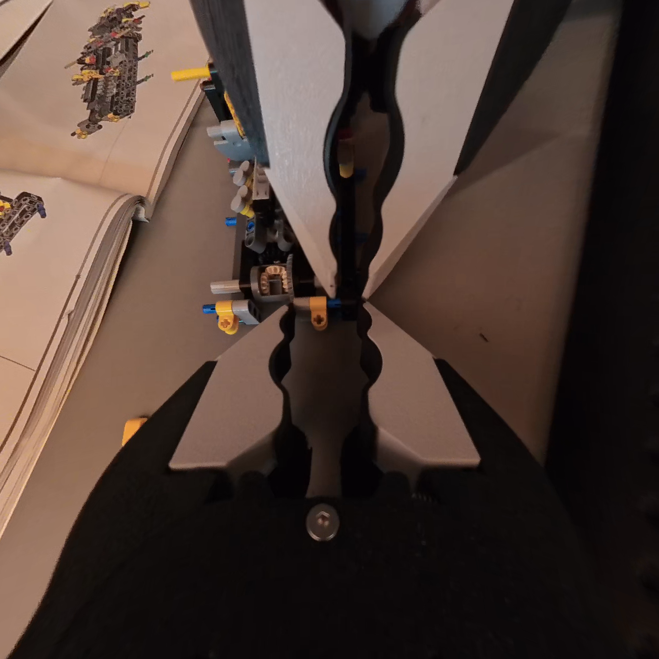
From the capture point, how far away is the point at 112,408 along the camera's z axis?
0.153 m

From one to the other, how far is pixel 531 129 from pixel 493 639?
0.248m

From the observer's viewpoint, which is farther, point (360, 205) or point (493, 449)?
point (360, 205)

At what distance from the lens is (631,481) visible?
0.348 feet

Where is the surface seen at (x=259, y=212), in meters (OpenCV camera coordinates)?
(-0.034, -0.057, 0.134)

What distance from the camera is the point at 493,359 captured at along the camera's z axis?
0.467 feet

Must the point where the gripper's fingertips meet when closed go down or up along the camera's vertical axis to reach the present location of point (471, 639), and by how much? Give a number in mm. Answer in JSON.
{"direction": "down", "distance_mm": 57}

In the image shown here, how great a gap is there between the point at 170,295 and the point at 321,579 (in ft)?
0.556

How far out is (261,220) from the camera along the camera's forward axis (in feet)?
0.452

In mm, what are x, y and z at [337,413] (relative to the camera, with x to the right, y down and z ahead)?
(4, 43, 142)

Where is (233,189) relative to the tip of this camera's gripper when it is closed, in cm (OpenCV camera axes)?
(-6.5, -8.0, 3.5)

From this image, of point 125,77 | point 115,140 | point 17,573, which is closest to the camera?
point 17,573

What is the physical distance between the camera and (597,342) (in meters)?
0.129

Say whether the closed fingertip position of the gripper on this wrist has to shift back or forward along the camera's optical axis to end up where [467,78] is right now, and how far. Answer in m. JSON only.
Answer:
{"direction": "back", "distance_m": 0.078}

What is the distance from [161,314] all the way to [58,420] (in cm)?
7.9

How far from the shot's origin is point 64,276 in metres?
0.165

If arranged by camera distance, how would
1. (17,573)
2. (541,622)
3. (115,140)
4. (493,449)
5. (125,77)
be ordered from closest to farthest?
(541,622) → (493,449) → (17,573) → (115,140) → (125,77)

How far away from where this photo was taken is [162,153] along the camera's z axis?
197mm

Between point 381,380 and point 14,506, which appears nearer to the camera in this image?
point 381,380

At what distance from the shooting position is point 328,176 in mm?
92

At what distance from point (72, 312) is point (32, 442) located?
7.3 cm

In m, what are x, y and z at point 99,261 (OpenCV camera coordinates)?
(-0.137, -0.041, 0.164)

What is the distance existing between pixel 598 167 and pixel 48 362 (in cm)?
33.9

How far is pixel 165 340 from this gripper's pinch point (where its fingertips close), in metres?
0.098

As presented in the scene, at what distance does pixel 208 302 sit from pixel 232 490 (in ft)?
0.407

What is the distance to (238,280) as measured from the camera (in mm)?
148
